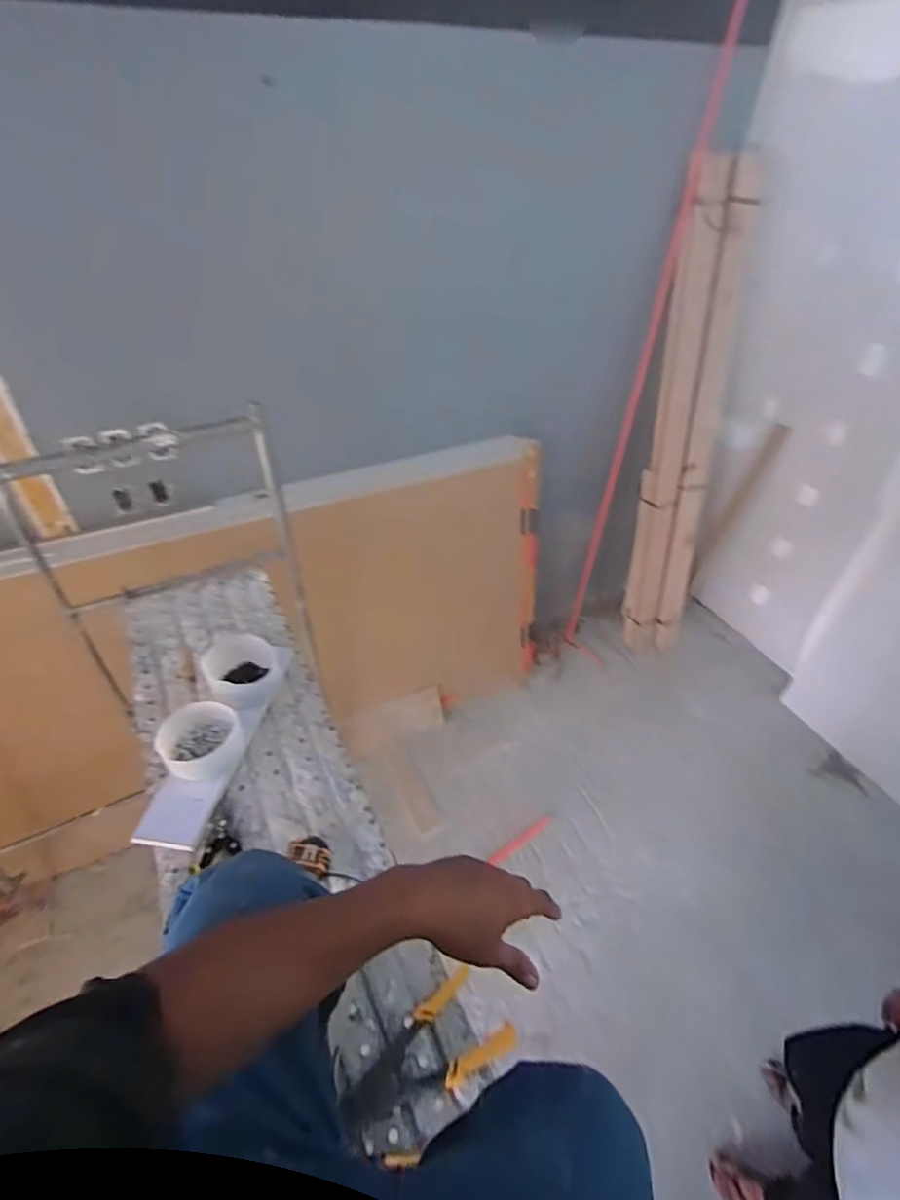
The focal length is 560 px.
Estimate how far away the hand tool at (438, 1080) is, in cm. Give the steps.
Edges: (507, 1021), (381, 1160)
True size parallel to the image plane ≈ 26.2 cm
Size in the image = √((507 − 381)² + (1160 − 1021)²) = 188 px
Depth = focal length × true size ÷ size in the image = 560 × 26.2 ÷ 188 = 78.0 cm
